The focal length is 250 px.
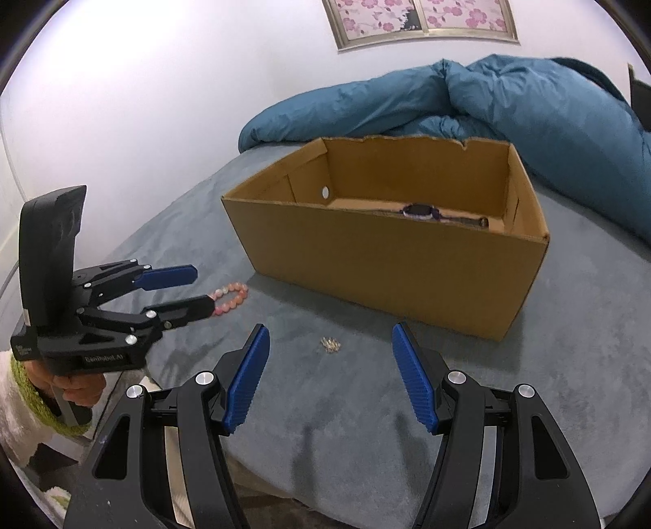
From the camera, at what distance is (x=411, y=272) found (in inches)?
6.93

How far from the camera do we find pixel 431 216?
0.310m

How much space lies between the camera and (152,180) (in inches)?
46.97

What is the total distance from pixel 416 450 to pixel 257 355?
12.9 centimetres

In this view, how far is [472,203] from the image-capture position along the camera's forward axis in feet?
1.024

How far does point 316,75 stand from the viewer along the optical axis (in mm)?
1636

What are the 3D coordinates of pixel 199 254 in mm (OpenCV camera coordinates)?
(-227, -22, 387)

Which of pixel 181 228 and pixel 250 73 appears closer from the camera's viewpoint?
pixel 181 228

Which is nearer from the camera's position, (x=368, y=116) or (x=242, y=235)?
(x=242, y=235)

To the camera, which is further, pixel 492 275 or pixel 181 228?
pixel 181 228

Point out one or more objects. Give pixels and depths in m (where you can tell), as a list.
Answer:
- open cardboard box (387, 260): 0.181 m
- dark watch (423, 212): 0.319 m
- pink bead bracelet (229, 299)

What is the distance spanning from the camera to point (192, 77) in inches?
45.60

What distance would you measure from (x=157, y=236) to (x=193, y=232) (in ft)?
0.462

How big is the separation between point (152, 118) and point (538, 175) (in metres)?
1.830

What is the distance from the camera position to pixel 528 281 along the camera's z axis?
12.6 cm

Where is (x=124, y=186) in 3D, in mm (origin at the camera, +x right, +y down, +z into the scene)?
(-1225, -473, 1040)

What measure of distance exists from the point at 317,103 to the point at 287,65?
1.597 m

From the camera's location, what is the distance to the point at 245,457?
0.150 meters
